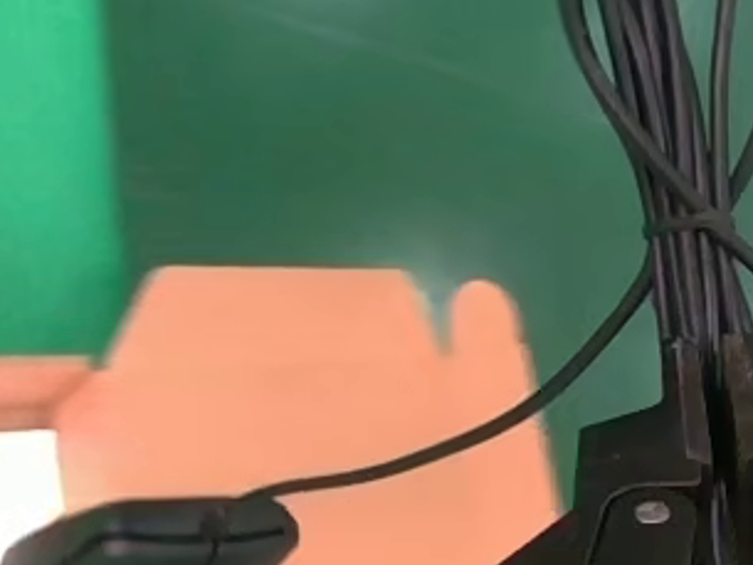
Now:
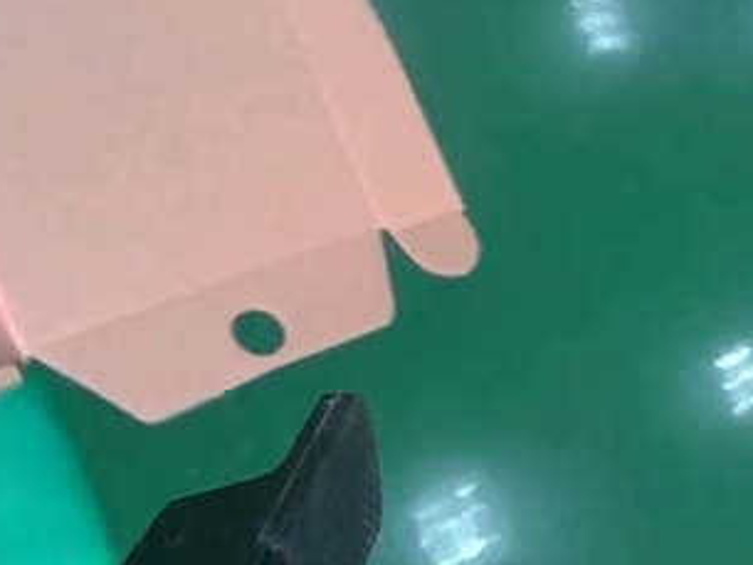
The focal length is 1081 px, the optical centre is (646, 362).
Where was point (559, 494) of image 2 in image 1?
out of view
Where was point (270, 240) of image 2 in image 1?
out of view
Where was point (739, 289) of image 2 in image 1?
out of view
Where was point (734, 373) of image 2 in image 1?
out of view
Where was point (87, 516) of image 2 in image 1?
out of view
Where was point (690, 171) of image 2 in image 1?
out of view
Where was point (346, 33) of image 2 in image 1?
out of view
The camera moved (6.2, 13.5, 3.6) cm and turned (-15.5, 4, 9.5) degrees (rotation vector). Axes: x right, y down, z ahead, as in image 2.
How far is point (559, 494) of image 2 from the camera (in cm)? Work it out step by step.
Match in image 1: out of view, so can't triangulate
Depth by eye ≈ 71.4 cm
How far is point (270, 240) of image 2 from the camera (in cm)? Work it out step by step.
Match in image 1: out of view, so can't triangulate
Depth by eye ≈ 49.2 cm
